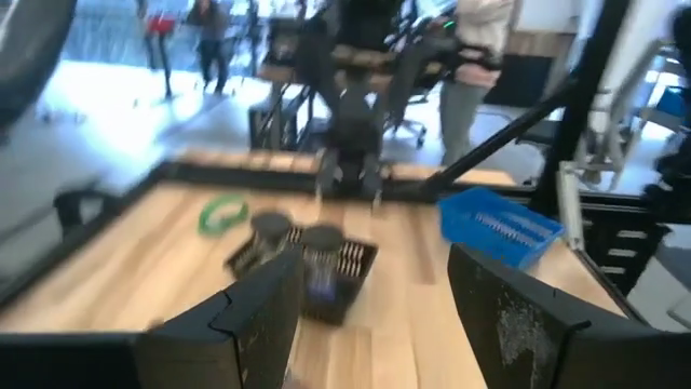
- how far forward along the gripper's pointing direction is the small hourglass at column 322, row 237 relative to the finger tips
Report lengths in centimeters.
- The small hourglass at column 322, row 237: 23.6 centimeters.
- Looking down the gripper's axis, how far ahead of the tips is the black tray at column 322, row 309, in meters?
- About 0.218 meters.
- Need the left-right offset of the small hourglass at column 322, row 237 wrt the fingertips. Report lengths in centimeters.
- From here, 3.8 centimeters left.
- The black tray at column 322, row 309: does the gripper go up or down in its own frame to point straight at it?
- Go down.
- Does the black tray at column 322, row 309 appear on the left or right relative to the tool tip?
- Easy: left.
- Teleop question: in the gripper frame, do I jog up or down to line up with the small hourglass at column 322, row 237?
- You'd move down.
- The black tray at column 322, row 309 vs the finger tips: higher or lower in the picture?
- The black tray at column 322, row 309 is lower in the picture.
